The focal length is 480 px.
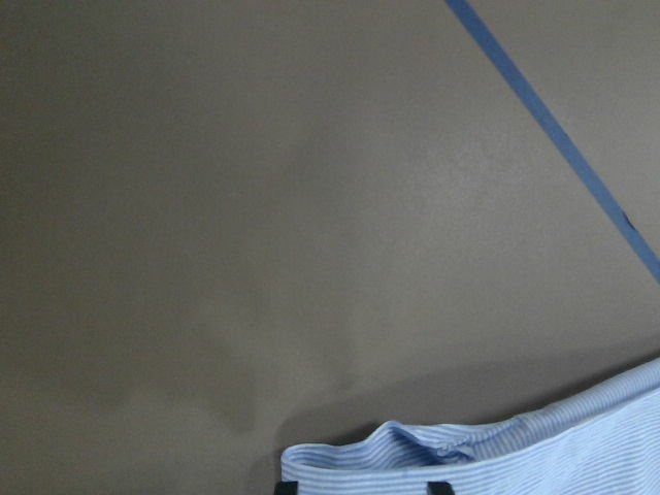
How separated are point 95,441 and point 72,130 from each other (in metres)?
0.105

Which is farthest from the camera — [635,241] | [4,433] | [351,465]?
[635,241]

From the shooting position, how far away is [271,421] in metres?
0.186

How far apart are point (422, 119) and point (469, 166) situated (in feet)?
0.104

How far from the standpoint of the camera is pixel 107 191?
0.535 feet

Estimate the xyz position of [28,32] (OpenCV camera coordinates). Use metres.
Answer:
(-0.097, -0.070, 0.153)

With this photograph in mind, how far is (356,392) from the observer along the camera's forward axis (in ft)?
0.656

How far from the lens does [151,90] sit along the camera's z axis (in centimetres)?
16.8

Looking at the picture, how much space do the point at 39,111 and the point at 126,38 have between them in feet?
0.125

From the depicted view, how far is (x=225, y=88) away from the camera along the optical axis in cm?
17.8

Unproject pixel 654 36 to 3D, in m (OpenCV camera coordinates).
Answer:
(0.185, -0.122, 0.272)

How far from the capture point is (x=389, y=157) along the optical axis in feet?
0.675

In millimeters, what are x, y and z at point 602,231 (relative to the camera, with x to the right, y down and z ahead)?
(144, -10, 253)

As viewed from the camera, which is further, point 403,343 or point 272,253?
point 403,343

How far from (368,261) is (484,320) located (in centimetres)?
6.6

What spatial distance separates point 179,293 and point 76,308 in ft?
0.109

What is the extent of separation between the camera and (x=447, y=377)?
21.7cm

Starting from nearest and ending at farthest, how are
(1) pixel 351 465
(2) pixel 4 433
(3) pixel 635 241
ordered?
(2) pixel 4 433 → (1) pixel 351 465 → (3) pixel 635 241

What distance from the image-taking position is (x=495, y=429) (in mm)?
211

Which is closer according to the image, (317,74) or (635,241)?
(317,74)

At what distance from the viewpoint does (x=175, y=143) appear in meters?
0.171

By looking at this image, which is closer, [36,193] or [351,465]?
[36,193]

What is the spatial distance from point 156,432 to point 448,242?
0.141 m
